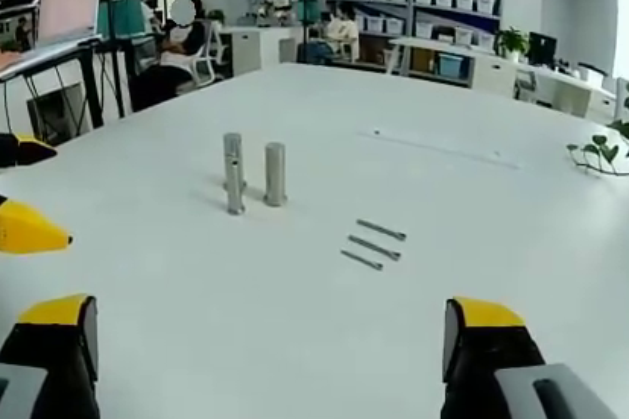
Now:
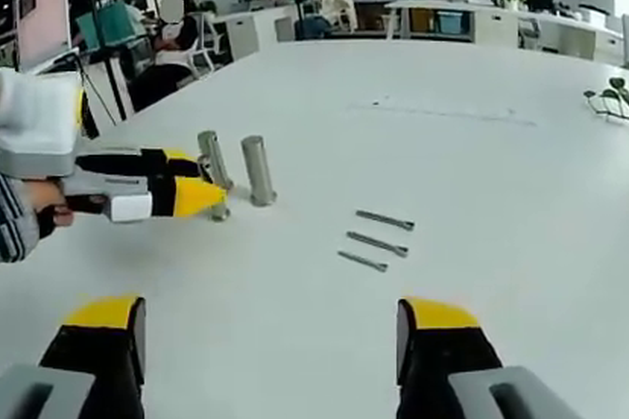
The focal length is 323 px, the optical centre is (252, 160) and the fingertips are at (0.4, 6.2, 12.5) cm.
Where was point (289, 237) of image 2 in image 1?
[298, 234]
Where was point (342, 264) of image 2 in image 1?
[344, 261]
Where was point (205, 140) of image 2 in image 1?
[231, 141]
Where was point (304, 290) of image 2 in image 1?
[311, 279]
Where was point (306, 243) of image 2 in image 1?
[311, 241]
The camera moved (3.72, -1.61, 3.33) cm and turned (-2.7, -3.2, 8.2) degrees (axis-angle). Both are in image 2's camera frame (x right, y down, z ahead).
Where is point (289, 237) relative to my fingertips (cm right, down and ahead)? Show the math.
Match in image 1: (298, 234)
Lens distortion: small
Without the rotation = (298, 234) rotated by (2.7, 3.2, -8.2) degrees = (325, 210)
Shift in x = 325 - 289 = 36 px
Pixels from centre = 325 - 252 = 73 px
Depth = (focal length * move right - pixels from centre * move ahead) / shift = (323 * 3.72 - 73 * 3.33) / 36 = (1201.56 - 243.09) / 36 = 958.47 / 36 = 26.6 cm
Right of the camera: about 3.1 cm
Down from the camera: about 6.5 cm
From the fingertips = (right, down, depth) - fingertips = (3.1, 6.5, 26.6) - (0.4, 6.2, 12.5) = (2.7, 0.3, 14.1) cm
Between the fingers? no
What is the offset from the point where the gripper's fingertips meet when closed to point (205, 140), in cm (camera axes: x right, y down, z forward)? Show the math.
Match in image 1: (231, 141)
Lens distortion: small
Without the rotation = (231, 141) rotated by (2.7, 3.2, -8.2) degrees = (245, 128)
Shift in x = 245 - 205 = 40 px
Pixels from centre = 245 - 252 = -7 px
Depth = (focal length * move right - pixels from centre * move ahead) / shift = (323 * 3.72 - (-7) * 3.33) / 40 = (1201.56 - (-23.31)) / 40 = 1224.87 / 40 = 30.6 cm
Right of the camera = (x - centre x) * depth / focal length = (205 - 252) * 30.6 / 323 = -4.5 cm
Down from the camera = (y - centre y) * depth / focal length = (140 - 160) * 30.6 / 323 = -1.9 cm
From the fingertips = (right, down, depth) - fingertips = (-4.5, -1.9, 30.6) - (0.4, 6.2, 12.5) = (-4.9, -8.1, 18.1) cm
Between the fingers? no
